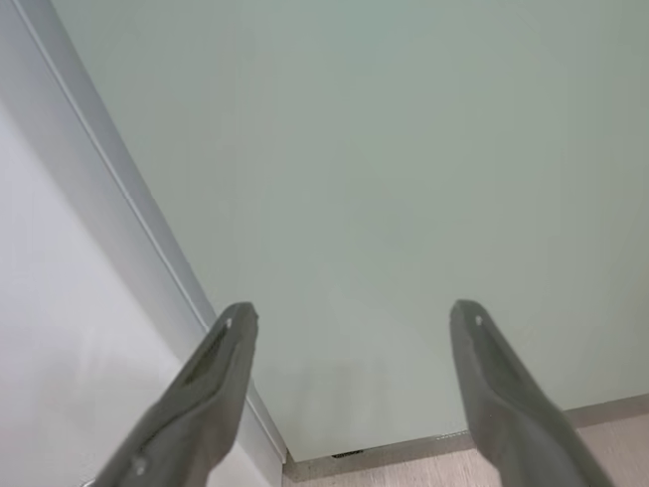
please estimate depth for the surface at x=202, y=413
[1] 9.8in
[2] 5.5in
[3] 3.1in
[3]

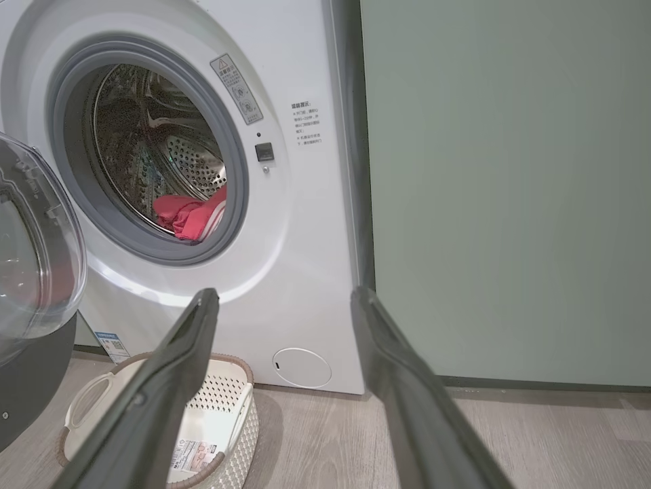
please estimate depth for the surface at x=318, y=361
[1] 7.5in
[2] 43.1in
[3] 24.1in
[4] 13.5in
[3]

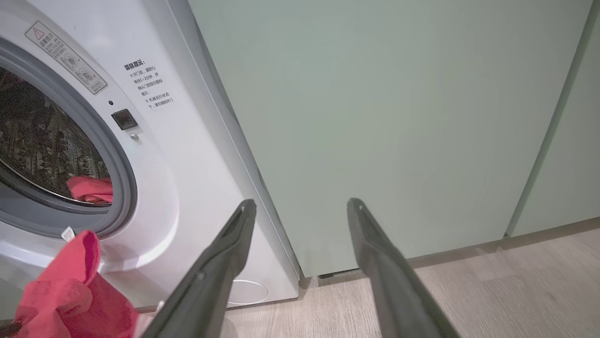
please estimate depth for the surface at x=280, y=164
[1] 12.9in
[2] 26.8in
[1]

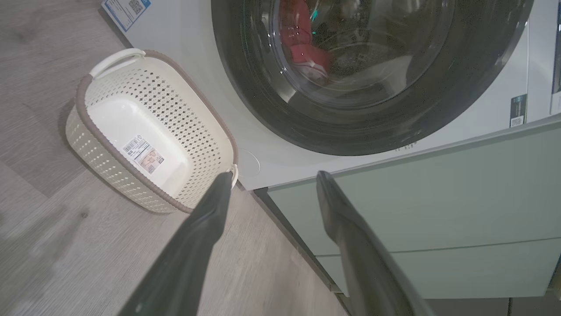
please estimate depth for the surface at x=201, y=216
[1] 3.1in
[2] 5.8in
[1]

